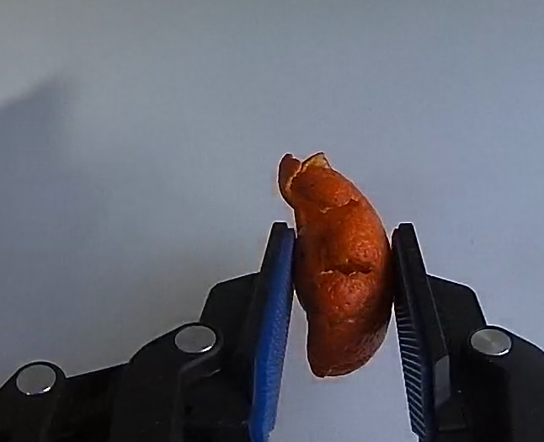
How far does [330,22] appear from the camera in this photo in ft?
0.707

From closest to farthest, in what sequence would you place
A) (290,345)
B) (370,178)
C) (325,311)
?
(325,311) < (290,345) < (370,178)

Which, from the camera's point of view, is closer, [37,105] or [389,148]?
[389,148]

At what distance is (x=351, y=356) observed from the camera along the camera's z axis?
106 mm

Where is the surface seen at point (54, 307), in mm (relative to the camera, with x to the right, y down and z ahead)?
(-78, 33, 173)

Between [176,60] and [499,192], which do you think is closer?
[499,192]

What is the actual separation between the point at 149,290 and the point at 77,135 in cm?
8.1

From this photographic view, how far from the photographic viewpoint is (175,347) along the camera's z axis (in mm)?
82

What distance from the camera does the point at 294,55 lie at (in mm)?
209

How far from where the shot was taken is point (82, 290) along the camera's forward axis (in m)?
0.174

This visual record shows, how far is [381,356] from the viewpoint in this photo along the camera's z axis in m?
0.147

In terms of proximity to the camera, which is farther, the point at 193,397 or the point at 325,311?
the point at 325,311

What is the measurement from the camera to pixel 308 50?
20.8 cm

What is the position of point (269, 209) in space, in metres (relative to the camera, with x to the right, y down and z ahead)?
(-0.001, -0.004, 0.177)

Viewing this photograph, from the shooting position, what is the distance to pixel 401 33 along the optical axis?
0.205 m

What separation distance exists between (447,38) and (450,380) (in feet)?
0.550

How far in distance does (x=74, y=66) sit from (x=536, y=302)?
0.221m

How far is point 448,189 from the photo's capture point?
0.168 meters

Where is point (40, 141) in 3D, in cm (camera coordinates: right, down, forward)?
(-10.3, -3.1, 21.1)

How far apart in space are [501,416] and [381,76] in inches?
6.22

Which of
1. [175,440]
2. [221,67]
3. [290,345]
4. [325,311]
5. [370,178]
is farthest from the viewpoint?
[221,67]

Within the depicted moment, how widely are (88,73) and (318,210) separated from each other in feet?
0.527

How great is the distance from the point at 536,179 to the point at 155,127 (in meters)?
0.146
